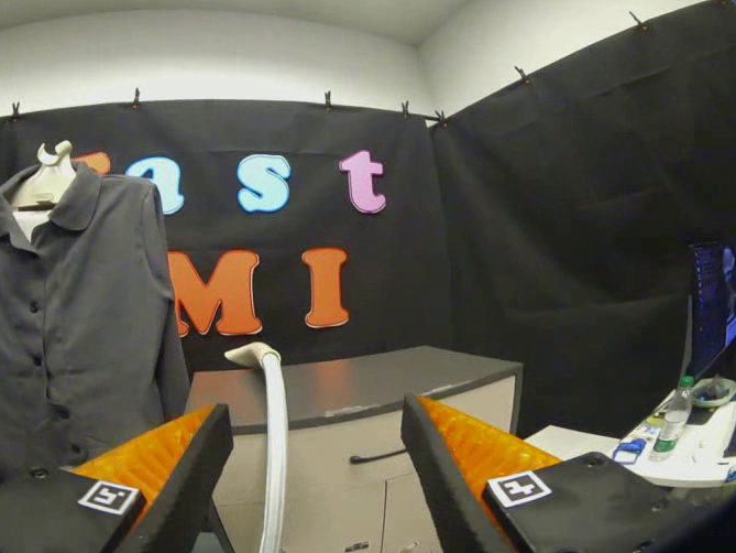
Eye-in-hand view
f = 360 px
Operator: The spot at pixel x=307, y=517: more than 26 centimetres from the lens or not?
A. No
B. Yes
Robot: B
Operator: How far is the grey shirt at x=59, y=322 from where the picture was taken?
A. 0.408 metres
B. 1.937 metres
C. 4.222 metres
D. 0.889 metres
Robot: A
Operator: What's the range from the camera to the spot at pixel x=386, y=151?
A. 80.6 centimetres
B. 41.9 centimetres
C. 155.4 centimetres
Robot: C
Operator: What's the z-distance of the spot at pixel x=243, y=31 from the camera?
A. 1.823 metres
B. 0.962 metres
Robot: A
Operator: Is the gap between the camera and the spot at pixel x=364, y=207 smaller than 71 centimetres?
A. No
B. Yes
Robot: A
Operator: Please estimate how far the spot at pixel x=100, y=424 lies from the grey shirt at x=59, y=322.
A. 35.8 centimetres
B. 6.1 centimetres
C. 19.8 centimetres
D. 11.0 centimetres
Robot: C
